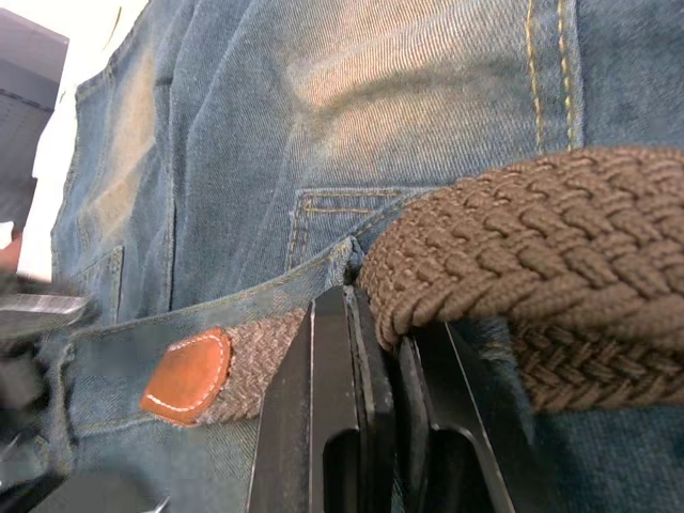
[INFO] pixel (655, 71) distance to camera: 7.9 cm
[INFO] shallower of pixel (447, 31) and pixel (475, 415): pixel (475, 415)
[INFO] pixel (495, 354) camera depth: 8.1 cm
[INFO] pixel (219, 408) depth value: 11.7 cm
